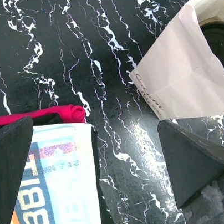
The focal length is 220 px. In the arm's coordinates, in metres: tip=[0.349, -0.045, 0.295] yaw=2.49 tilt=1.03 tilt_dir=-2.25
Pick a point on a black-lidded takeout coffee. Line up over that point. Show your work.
Black-lidded takeout coffee: at (221, 44)
Spot straight below the gripper: (89, 127)
Gap right in the picture ~ 0.207 m
Gap up in the picture ~ 0.135 m
Picture right, in the arm's axes = (cos(yaw), sin(yaw)) = (cos(2.49), sin(2.49)) = (-0.795, 0.606)
Picture up, in the arm's axes = (-sin(yaw), cos(yaw)) = (-0.606, -0.795)
Move = gap right * picture right + gap up * picture up = 0.207 * (-0.795, 0.606) + 0.135 * (-0.606, -0.795) = (-0.246, 0.018) m
Goal = tip + move = (0.349, -0.045) + (-0.246, 0.018) = (0.103, -0.027) m
Length of the move = sqrt((-0.246)**2 + 0.018**2) = 0.247 m
Lined up before moving (within 0.02 m)? 0.247 >= 0.02, so no
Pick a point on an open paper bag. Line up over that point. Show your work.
Open paper bag: at (182, 82)
Spot straight below the gripper: (89, 127)
Gap right in the picture ~ 0.108 m
Gap up in the picture ~ 0.055 m
Picture right, in the arm's axes = (cos(yaw), sin(yaw)) = (cos(2.49), sin(2.49)) = (-0.795, 0.606)
Picture up, in the arm's axes = (-sin(yaw), cos(yaw)) = (-0.606, -0.795)
Move = gap right * picture right + gap up * picture up = 0.108 * (-0.795, 0.606) + 0.055 * (-0.606, -0.795) = (-0.119, 0.022) m
Goal = tip + move = (0.349, -0.045) + (-0.119, 0.022) = (0.230, -0.023) m
Length of the move = sqrt((-0.119)**2 + 0.022**2) = 0.121 m
Lined up before moving (within 0.02 m)? 0.121 >= 0.02, so no
